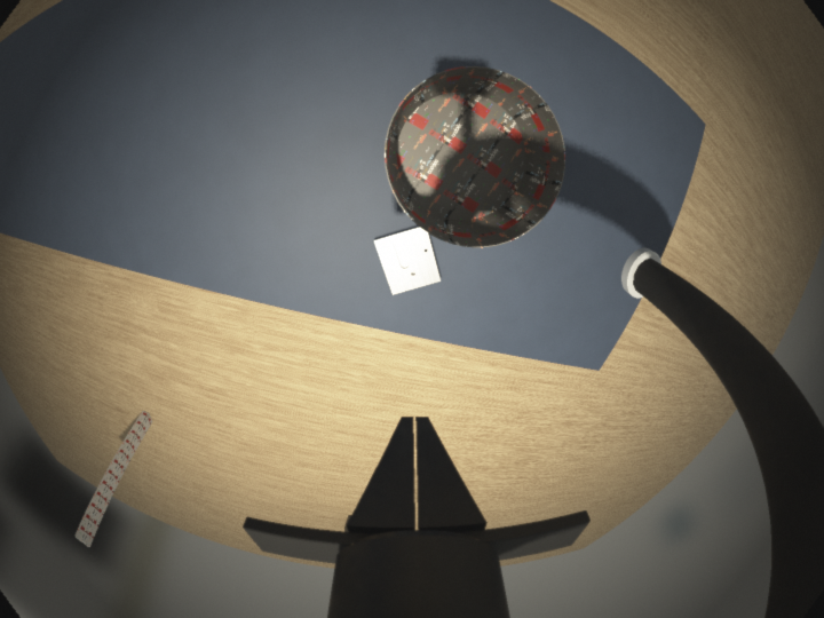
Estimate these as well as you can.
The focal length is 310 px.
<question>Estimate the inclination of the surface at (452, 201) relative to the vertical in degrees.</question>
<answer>90</answer>
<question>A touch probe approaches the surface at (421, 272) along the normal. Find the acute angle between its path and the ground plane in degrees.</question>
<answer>89</answer>
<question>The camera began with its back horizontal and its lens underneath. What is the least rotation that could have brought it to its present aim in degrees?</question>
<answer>29</answer>
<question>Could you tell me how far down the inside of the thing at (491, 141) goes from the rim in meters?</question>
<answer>0.079</answer>
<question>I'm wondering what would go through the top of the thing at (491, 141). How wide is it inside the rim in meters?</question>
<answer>0.190</answer>
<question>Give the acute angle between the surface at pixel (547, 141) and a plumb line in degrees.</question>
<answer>6</answer>
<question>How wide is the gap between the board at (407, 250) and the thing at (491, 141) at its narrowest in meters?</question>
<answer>0.016</answer>
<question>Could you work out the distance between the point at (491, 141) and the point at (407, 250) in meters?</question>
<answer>0.179</answer>
